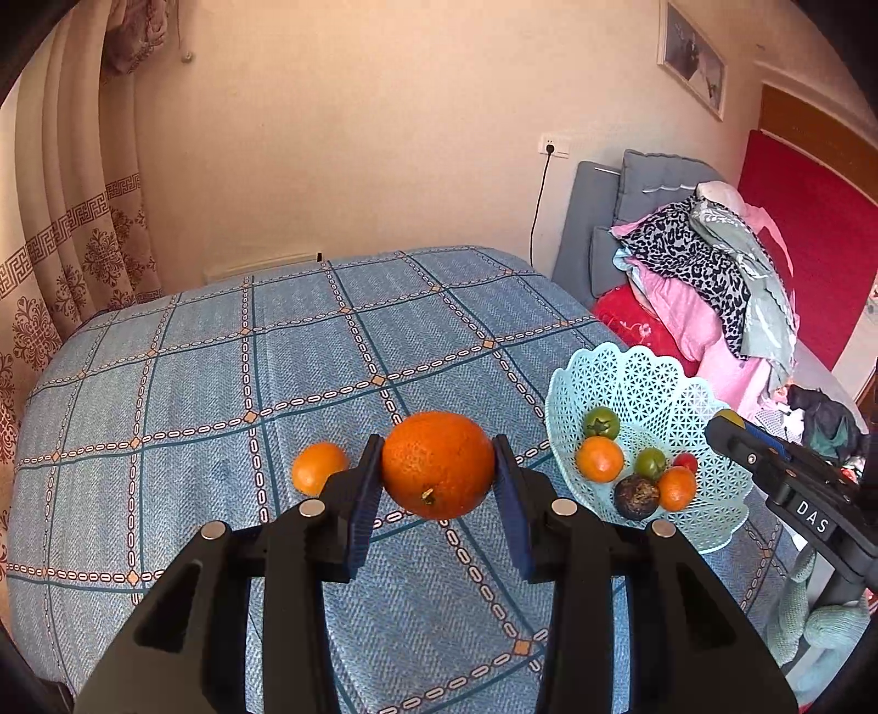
If the robot picked up the light blue lattice basket located at (663, 407), would it need to carry it left or right to reach the blue cloth located at (172, 415)?
left

If the blue cloth located at (172, 415) is the reference, is the orange located at (437, 457) closer to the camera or farther away?
closer

Quick one: in the image, is the orange located at (437, 457) right of the blue cloth located at (172, 415) or left of it?
right

Is the orange located at (437, 457) narrow enough to fit between fingers that open to 3 in? Reply YES or NO.
YES

Is the light blue lattice basket located at (663, 407) at a smaller or larger distance from the camera than the orange located at (437, 457)? Say closer or farther.
farther

So in this shot, is the small red tomato located at (684, 459) right or left of the orange located at (437, 457)?
right

